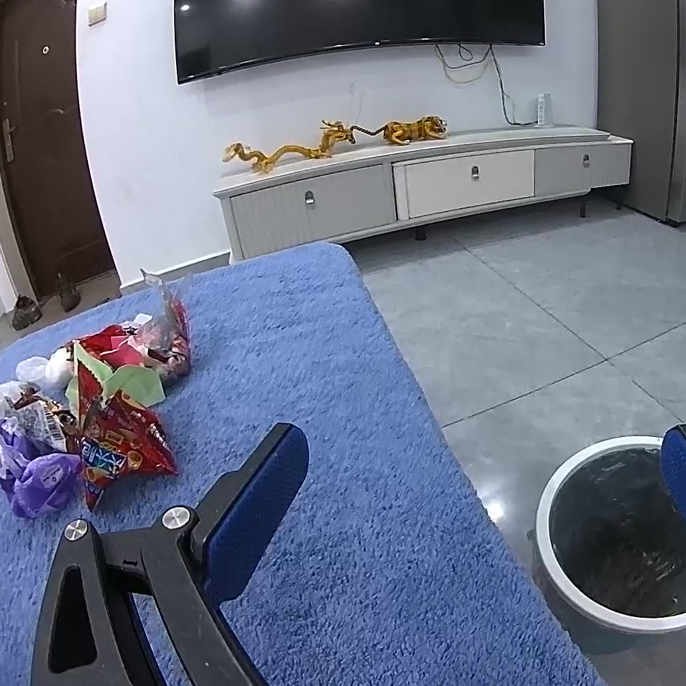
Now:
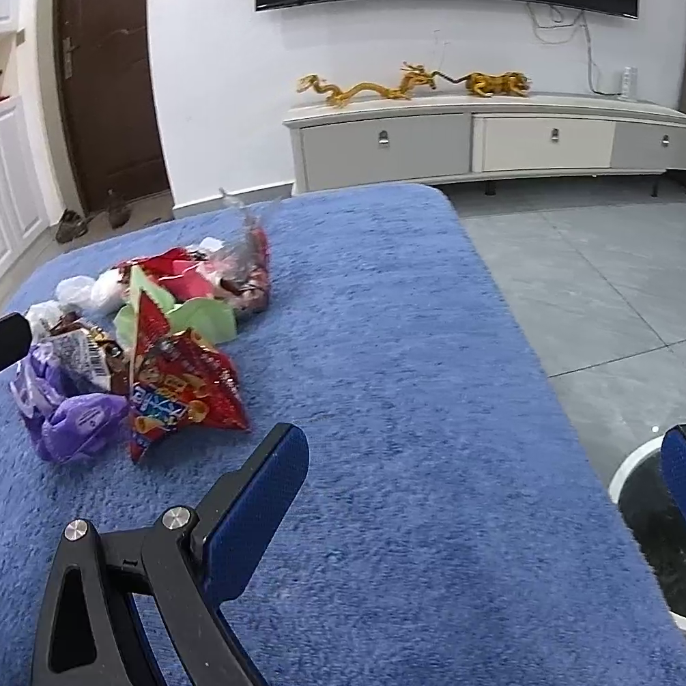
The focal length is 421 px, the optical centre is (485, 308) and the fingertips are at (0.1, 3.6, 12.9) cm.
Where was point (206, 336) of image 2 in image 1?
[135, 397]
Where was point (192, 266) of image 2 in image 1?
[124, 340]
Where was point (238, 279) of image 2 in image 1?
[163, 348]
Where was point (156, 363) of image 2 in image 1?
[96, 421]
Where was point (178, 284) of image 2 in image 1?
[116, 357]
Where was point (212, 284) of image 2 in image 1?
[142, 354]
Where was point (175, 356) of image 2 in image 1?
[110, 414]
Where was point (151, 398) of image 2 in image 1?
[96, 451]
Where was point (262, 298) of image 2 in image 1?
[184, 363]
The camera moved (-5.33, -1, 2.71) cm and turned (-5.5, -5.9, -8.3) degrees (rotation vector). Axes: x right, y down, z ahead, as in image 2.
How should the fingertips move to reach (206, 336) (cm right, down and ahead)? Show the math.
In image 1: (135, 397)
Lens distortion: too large to triangulate
Depth by eye ≈ 21.2 cm
Right of the camera ≈ -16.7 cm
Down from the camera ≈ 1.7 cm
Offset = (right, down, depth) - fingertips = (-16.7, 1.7, 21.2) - (0.1, 3.6, 12.9) = (-16.8, -1.9, 8.3) cm
Between the fingers? no
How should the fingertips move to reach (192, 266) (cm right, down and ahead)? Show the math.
In image 1: (124, 340)
Lens distortion: too large to triangulate
Depth by eye ≈ 25.3 cm
Right of the camera ≈ -21.5 cm
Down from the camera ≈ -3.1 cm
Offset = (right, down, depth) - fingertips = (-21.5, -3.1, 25.3) - (0.1, 3.6, 12.9) = (-21.6, -6.7, 12.4) cm
Between the fingers? no
